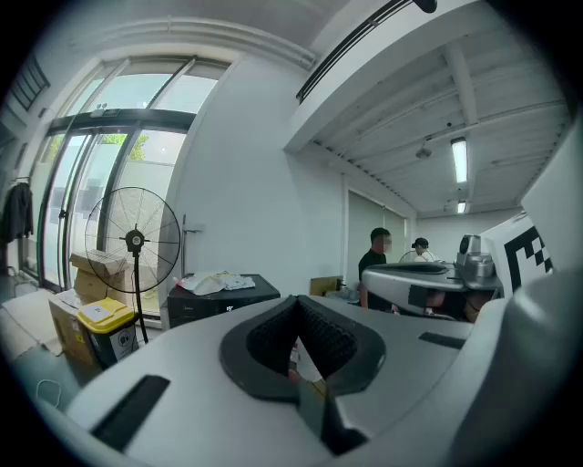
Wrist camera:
Query: What's the 3D distance the surface at (380, 171) to the surface at (306, 274)?
Result: About 2413 mm.
Query: What's the 3D distance the surface at (205, 251) to the surface at (359, 171)?
Result: About 2725 mm.
Query: What's the 3D distance the surface at (380, 269) to the surface at (364, 275)?
Result: About 16 mm.
Query: What's the z-distance of the surface at (185, 235) from the camera?
Result: About 1048 mm.
Query: distance camera the surface at (306, 274)
Result: About 1735 mm.
Query: Which one is deeper in the image, the surface at (380, 269) or the surface at (205, 251)?
Result: The surface at (205, 251).
